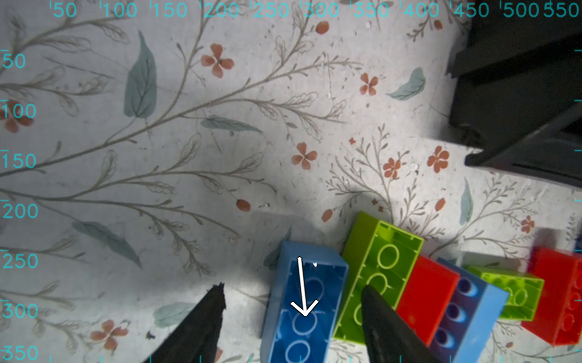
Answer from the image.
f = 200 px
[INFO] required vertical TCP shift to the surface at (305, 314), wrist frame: 16 mm down
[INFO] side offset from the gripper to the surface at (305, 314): 8 mm to the right
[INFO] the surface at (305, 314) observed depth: 105 mm
